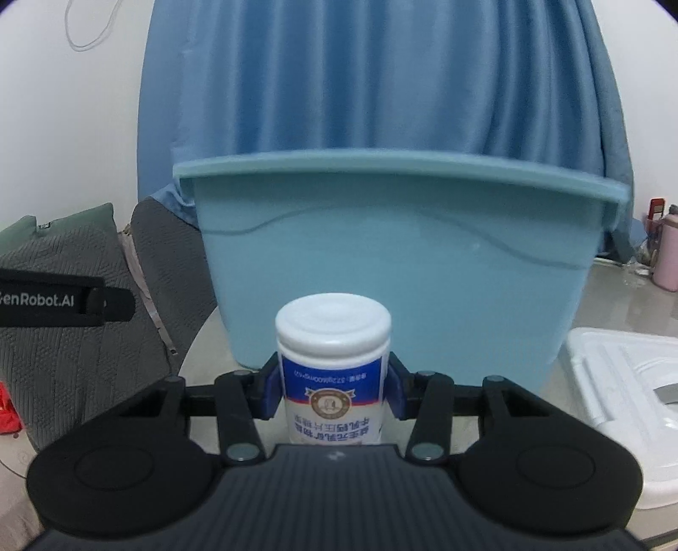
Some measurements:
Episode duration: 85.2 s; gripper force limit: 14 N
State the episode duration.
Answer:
85.2 s
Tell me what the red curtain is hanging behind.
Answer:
The curtain is blue, not red; it hangs behind the large bin.
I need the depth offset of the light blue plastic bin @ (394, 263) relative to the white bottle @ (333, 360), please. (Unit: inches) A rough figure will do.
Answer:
3 in
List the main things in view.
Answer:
A gripper, a labelled container, a large plastic bin, a curtain, a white plastic lid-like item, grey cushioned seating and a pink container.
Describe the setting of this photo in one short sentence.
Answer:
It is an indoor room with a light-coloured table in front of a curtain.
